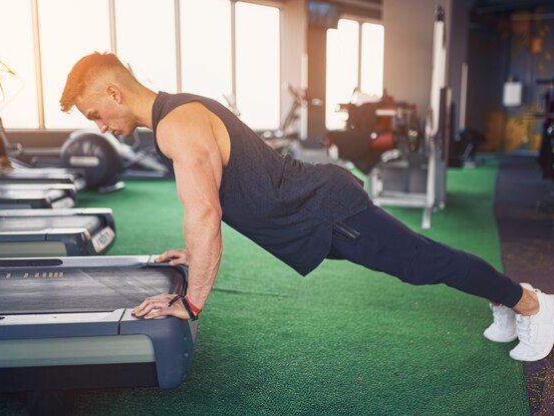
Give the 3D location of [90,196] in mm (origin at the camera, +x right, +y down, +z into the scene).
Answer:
(-1864, -119, 5275)

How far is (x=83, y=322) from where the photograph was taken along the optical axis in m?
1.40

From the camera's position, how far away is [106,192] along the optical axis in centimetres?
544

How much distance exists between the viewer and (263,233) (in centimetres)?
145

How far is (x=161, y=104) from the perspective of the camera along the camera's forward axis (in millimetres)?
1341

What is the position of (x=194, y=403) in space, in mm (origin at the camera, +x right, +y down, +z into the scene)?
(-239, 569, 1532)

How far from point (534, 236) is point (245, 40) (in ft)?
21.9

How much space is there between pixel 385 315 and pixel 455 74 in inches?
346

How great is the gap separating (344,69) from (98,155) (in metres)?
6.61

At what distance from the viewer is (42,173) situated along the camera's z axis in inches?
164

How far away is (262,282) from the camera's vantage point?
103 inches

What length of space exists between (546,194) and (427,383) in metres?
4.60

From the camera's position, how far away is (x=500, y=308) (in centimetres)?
188

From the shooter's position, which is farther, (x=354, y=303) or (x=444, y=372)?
(x=354, y=303)

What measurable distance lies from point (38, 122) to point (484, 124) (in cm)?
916

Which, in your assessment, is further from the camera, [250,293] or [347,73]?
[347,73]

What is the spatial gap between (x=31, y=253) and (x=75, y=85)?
1.25 metres

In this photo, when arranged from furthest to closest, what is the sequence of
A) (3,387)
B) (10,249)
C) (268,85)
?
1. (268,85)
2. (10,249)
3. (3,387)

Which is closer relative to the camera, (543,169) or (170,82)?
(543,169)

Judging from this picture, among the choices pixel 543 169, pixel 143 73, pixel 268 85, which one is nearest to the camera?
pixel 143 73

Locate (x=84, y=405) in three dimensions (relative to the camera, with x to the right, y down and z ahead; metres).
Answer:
(-0.56, 0.58, 1.54)

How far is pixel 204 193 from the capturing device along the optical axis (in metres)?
1.26

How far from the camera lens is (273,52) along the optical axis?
381 inches
